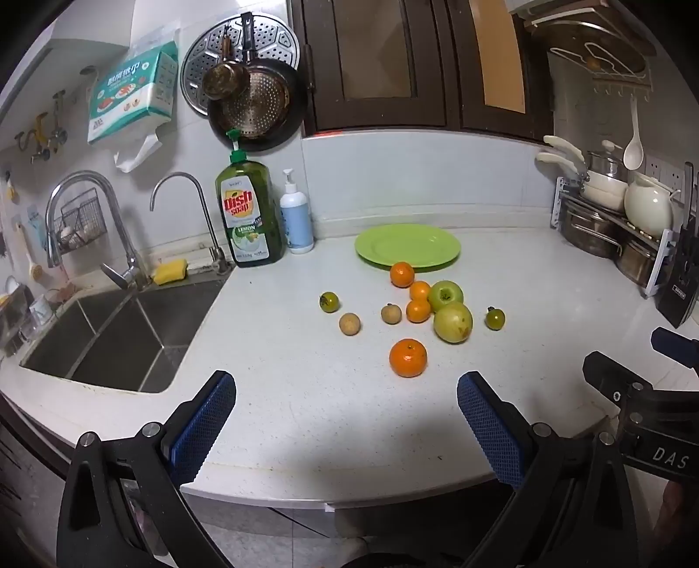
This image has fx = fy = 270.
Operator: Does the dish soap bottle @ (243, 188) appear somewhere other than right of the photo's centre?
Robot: Yes
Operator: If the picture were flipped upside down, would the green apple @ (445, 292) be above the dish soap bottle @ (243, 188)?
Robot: Yes
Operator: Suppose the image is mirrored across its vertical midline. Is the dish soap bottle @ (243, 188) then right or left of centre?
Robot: Right
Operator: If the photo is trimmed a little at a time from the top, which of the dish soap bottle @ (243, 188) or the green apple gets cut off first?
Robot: The dish soap bottle
